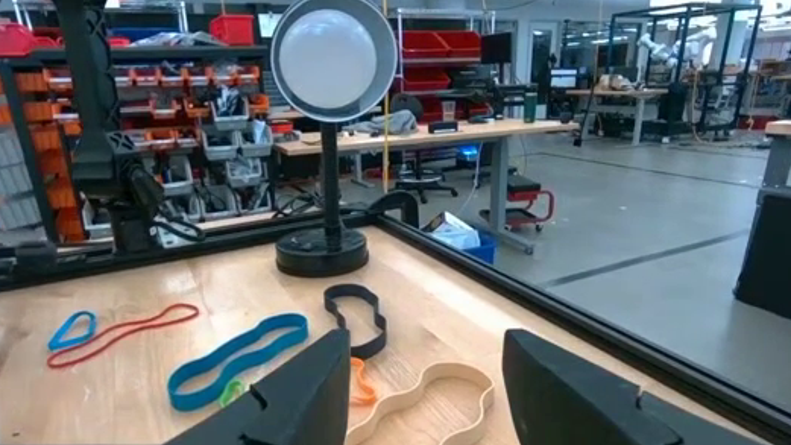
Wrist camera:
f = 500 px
By how much, and which way, is the desk lamp located at (333, 49) off to the side of the gripper (cm)? Roughly is fine.
left: 5 centimeters
What's the forward offset of the desk lamp located at (333, 49) from the fingertips along the tool axis (cm)? Roughly is fine.
42 centimeters
Wrist camera view: which way, up or down, to aim the gripper at the desk lamp located at (333, 49)?
up
